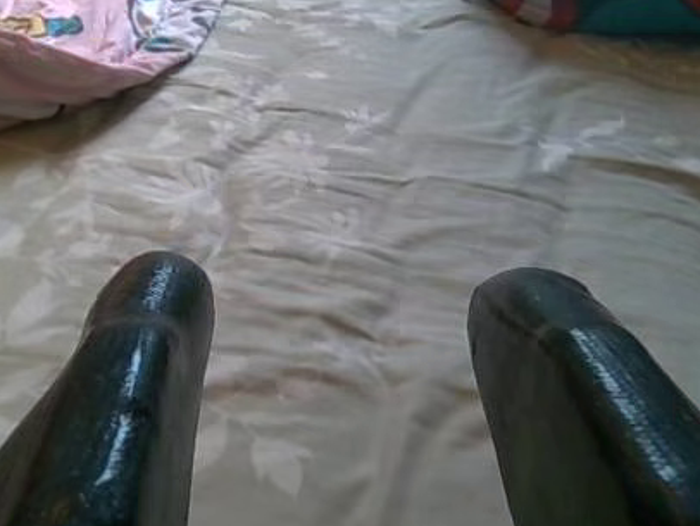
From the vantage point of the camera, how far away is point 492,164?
67.0cm

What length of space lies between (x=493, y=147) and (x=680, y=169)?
0.608ft

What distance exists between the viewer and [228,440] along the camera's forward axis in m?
0.41

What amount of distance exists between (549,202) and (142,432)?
612 mm

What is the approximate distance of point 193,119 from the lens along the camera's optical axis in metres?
0.65

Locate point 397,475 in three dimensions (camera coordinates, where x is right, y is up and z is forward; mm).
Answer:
(27, -125, 410)

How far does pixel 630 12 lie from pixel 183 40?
535mm

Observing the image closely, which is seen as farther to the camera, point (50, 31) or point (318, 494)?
point (50, 31)

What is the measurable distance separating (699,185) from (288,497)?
20.45 inches

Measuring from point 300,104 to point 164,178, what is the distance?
184mm

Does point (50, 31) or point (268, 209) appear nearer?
point (268, 209)

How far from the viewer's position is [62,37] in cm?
69.1

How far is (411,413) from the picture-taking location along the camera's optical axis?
44.5 cm

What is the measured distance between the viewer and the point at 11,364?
42.0 cm

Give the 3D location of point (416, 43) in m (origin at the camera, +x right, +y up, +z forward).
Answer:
(0.076, 0.261, 0.828)

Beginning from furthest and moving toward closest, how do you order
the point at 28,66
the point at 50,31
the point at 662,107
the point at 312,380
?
1. the point at 662,107
2. the point at 50,31
3. the point at 28,66
4. the point at 312,380

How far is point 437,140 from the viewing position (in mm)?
687

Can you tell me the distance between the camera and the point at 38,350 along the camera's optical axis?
1.413ft

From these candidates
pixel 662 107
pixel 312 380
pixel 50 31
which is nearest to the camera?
pixel 312 380

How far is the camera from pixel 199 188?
1.897 ft

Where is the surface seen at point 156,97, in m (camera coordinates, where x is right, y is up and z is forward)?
(-0.193, 0.164, 0.667)

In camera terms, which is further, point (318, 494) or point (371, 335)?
point (371, 335)

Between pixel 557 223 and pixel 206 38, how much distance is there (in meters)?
0.43
